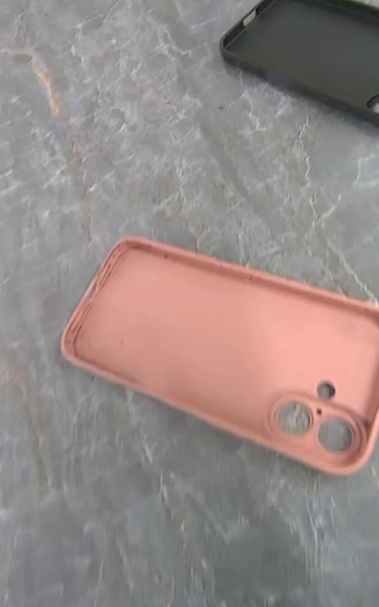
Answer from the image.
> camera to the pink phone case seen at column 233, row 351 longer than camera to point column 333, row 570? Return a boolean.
True
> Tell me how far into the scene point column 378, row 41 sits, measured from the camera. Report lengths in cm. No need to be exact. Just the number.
27
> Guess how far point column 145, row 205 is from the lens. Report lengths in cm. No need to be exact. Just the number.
27
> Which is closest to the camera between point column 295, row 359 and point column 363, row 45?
point column 295, row 359
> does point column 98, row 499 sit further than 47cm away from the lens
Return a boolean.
False
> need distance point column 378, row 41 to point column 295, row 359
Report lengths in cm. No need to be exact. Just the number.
20
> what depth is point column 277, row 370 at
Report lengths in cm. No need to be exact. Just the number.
22
